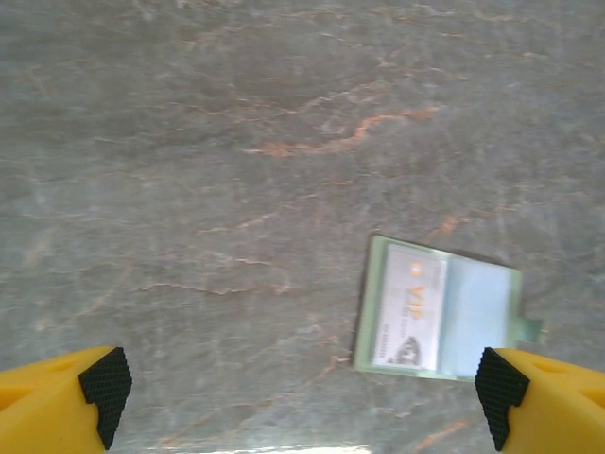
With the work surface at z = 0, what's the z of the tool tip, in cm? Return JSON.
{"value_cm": 17.0}
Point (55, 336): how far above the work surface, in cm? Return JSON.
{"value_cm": 0.0}
